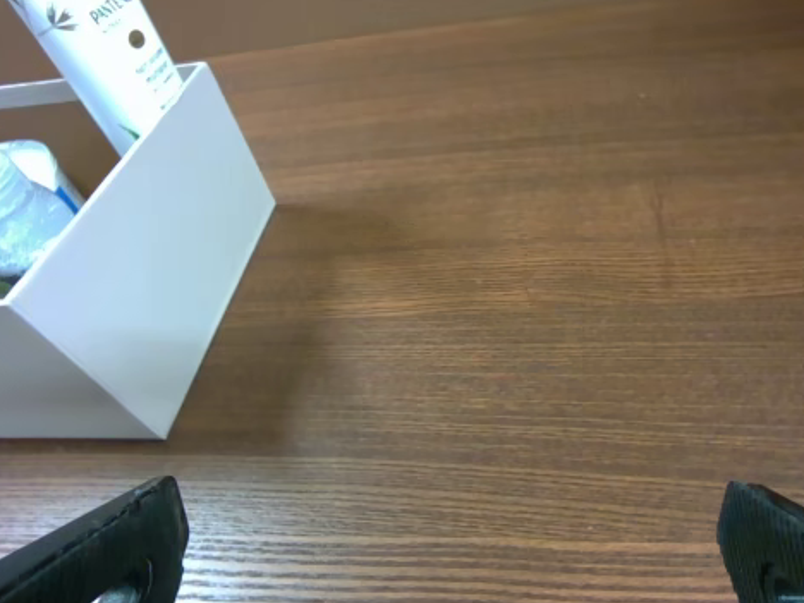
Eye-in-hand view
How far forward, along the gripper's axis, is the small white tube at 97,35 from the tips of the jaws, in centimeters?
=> Approx. 21.2 centimeters
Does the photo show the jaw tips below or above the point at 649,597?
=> Above
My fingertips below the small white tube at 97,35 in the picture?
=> Yes
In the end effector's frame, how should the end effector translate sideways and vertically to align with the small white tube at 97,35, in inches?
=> 6.8 inches to the left and 3.1 inches up
